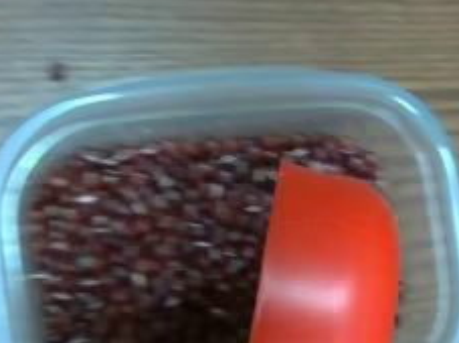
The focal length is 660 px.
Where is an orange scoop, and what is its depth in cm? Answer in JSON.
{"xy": [330, 273], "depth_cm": 12.8}
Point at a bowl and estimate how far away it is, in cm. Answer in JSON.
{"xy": [235, 101], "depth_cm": 21.2}
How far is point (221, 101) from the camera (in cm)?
21.1
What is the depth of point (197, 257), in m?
0.240
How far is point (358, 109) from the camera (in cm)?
22.8
